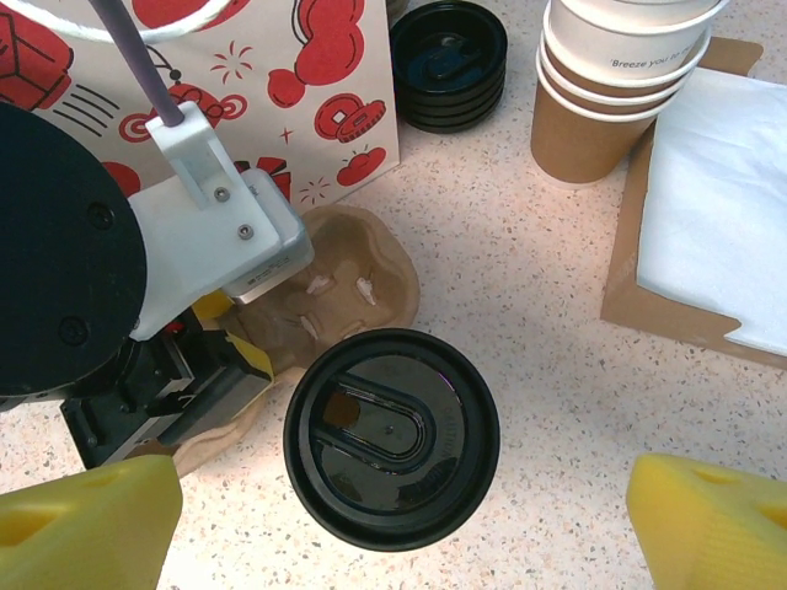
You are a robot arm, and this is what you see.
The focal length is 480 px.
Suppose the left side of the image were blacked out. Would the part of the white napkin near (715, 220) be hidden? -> No
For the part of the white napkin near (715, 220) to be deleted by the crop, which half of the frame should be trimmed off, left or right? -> Right
